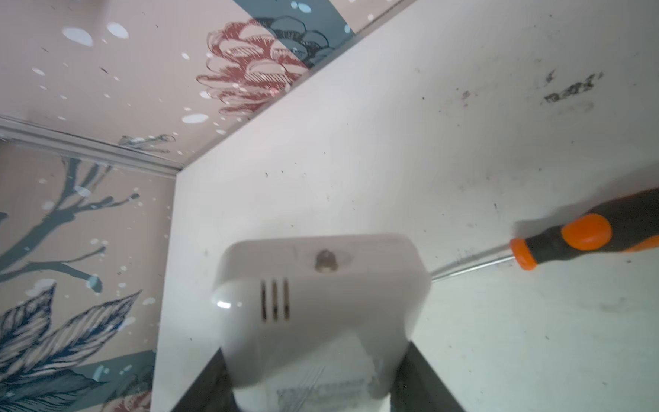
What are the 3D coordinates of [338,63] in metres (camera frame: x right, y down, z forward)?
(0.011, -0.170, 0.315)

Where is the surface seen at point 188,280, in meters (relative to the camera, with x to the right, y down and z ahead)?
(-0.304, 0.149, 0.528)

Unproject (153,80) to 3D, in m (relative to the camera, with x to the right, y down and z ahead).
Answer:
(-0.304, -0.202, 0.410)

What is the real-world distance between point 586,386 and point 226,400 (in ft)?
0.64

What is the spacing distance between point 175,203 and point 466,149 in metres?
0.69

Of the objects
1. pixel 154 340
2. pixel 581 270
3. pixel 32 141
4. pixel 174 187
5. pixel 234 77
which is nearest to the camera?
pixel 581 270

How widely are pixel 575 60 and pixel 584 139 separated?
0.05 meters

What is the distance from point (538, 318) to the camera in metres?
0.17

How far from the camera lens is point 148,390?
625mm

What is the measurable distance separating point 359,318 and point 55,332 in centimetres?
78.5

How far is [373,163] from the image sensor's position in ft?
0.86

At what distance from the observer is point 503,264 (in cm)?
18.1

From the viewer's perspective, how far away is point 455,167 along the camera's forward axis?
209 millimetres

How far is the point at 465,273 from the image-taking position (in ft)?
0.64

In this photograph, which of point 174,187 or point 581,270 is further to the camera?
point 174,187

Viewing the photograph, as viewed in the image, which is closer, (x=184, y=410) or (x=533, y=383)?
(x=184, y=410)

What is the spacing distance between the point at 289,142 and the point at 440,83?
0.21m

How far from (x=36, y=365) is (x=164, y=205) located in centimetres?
39.4

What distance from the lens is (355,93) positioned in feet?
0.95

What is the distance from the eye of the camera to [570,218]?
163mm

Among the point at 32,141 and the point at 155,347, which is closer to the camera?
the point at 32,141

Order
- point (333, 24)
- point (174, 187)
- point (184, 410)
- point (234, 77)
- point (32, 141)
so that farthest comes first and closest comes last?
point (174, 187)
point (32, 141)
point (234, 77)
point (333, 24)
point (184, 410)

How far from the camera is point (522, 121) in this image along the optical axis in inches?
7.25
